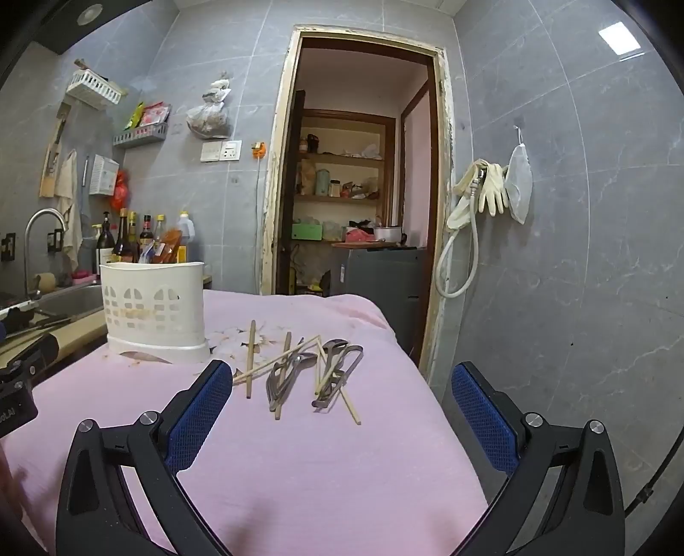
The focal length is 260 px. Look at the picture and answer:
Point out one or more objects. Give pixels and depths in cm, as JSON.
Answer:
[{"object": "pink cloth", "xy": [325, 471], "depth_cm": 16.0}, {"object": "white slotted holder", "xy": [154, 308], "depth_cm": 27.3}]

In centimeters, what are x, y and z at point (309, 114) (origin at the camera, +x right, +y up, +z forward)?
(-28.8, 145.7, 200.7)

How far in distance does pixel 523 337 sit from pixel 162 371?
0.898 metres

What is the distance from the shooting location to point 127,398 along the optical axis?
186mm

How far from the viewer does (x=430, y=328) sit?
1.115 metres

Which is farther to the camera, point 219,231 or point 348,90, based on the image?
point 348,90

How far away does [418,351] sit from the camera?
1.220 m

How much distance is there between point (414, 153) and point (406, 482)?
202.1 centimetres

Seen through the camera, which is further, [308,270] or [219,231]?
[308,270]

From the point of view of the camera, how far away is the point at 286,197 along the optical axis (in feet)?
5.783

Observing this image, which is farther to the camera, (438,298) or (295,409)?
(438,298)

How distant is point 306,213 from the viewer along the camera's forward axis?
7.443ft

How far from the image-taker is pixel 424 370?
1143 mm

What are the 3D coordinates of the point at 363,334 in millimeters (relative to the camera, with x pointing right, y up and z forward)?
(38, -98, 454)

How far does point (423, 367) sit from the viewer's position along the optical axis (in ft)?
3.793

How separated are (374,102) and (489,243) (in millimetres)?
1895

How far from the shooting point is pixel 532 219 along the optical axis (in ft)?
2.130

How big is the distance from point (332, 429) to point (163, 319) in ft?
0.809
